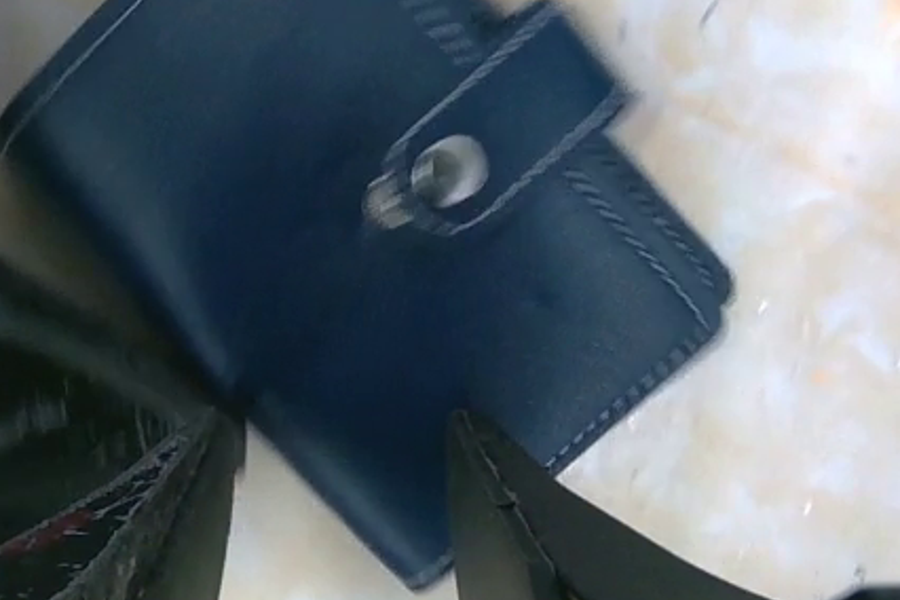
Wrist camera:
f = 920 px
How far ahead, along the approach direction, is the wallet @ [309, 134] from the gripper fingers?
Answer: roughly 3.0 cm
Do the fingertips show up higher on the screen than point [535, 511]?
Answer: yes
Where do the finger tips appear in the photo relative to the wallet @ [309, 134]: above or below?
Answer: below
